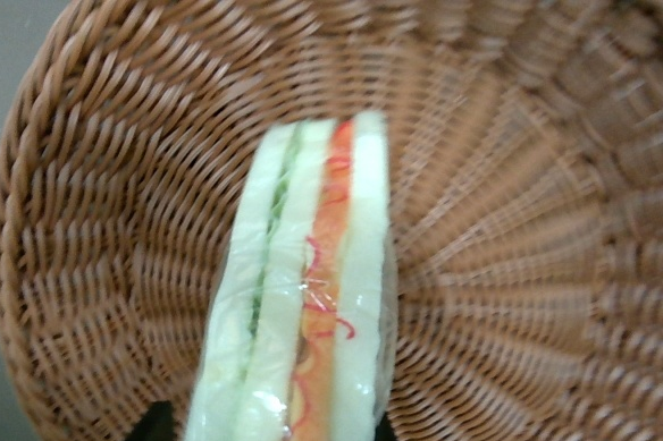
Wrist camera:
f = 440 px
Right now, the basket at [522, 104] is 157 millimeters from the gripper tips.
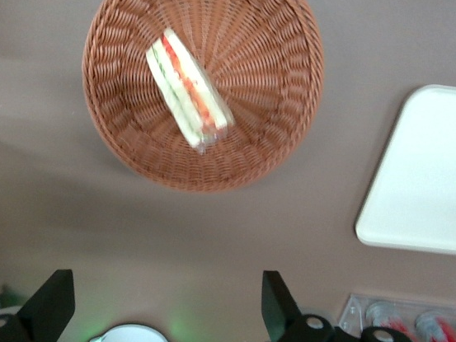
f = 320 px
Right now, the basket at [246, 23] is 341 millimeters from the gripper tips.
